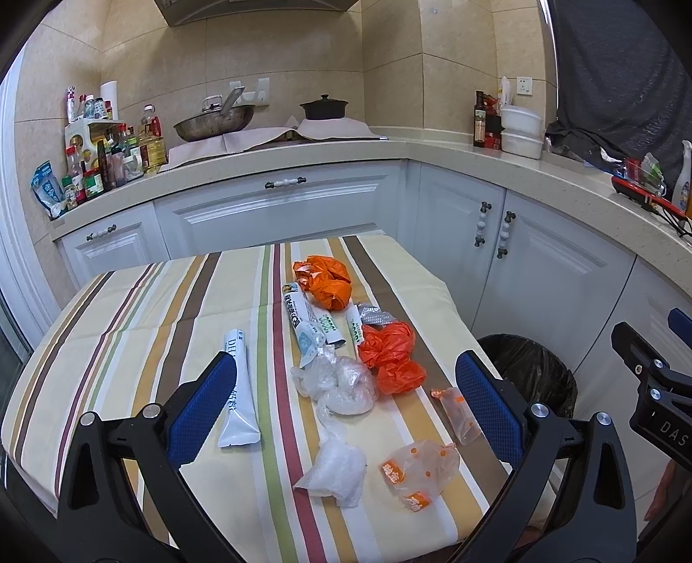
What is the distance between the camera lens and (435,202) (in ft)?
2.493

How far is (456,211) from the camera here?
0.691 metres

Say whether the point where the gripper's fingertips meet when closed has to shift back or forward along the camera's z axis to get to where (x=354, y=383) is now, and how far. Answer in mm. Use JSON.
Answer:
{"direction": "forward", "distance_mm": 84}

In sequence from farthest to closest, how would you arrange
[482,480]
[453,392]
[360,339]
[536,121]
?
[536,121] > [360,339] > [453,392] > [482,480]

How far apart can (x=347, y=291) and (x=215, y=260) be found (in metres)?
0.306

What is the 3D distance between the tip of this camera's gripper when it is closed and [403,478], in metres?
0.115

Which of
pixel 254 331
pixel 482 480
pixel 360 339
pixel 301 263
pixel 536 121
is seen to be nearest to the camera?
pixel 482 480

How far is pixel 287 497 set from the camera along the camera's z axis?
0.151 m

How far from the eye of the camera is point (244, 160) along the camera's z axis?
2.038 ft

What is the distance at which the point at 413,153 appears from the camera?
2.502 feet

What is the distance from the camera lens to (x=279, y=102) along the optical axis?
3.348 ft

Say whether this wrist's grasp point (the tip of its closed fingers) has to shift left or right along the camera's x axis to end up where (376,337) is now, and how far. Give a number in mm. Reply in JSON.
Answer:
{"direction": "right", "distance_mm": 28}

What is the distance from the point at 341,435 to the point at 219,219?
2.213 feet

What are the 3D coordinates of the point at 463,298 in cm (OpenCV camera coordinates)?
(35.0, 5.5, 75.0)

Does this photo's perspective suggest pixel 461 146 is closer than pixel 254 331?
No

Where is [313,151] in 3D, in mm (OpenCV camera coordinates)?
(-95, -357, 681)

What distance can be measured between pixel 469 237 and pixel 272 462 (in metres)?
0.681

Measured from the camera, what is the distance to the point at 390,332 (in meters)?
0.253

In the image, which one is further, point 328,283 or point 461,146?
point 461,146

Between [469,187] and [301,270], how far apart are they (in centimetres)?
50.6

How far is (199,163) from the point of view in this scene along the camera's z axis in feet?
1.909

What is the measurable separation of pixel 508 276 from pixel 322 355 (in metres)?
0.544

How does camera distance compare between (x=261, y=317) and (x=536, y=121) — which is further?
(x=536, y=121)

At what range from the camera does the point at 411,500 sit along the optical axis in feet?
0.455

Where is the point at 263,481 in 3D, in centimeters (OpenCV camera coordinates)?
(-6.8, 16.1, 16.2)

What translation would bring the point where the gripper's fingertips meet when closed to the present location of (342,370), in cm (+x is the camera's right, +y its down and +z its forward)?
(-0.4, 4.4, 9.3)

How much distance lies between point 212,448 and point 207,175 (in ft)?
2.124
